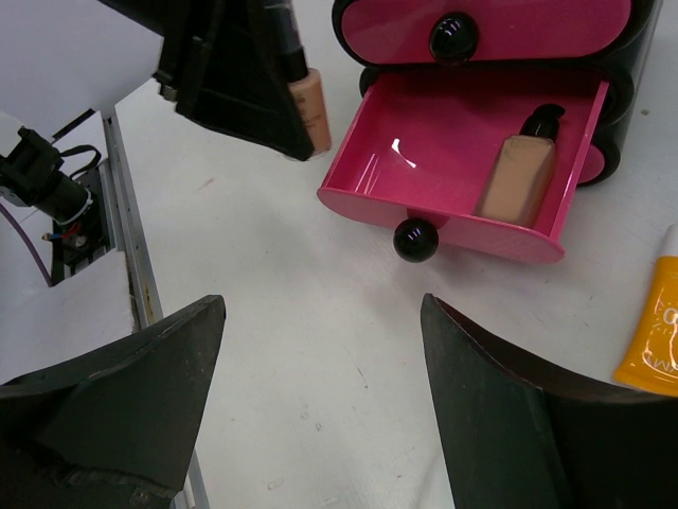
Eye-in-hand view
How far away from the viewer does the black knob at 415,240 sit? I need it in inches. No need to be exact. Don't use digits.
Eleven inches.
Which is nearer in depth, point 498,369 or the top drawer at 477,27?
Point 498,369.
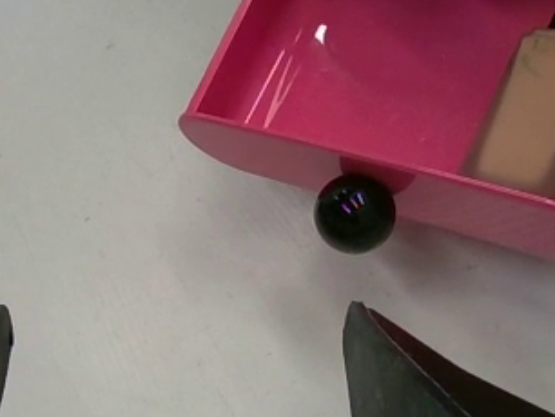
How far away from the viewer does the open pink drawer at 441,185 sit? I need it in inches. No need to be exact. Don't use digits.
Ten inches.
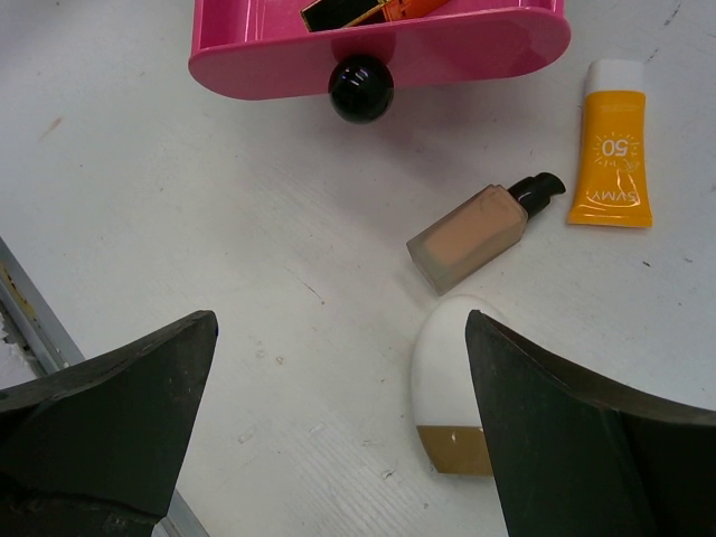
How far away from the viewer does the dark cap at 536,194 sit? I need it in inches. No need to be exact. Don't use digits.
Ten inches.
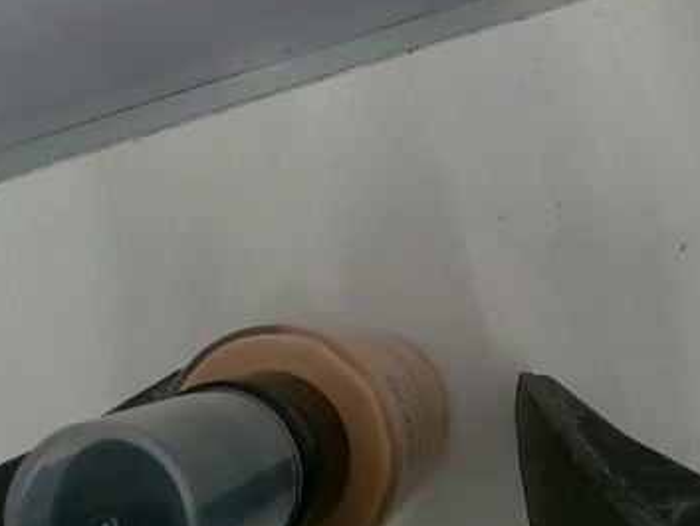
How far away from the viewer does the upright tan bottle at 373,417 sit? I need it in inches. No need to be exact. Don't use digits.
Four inches.
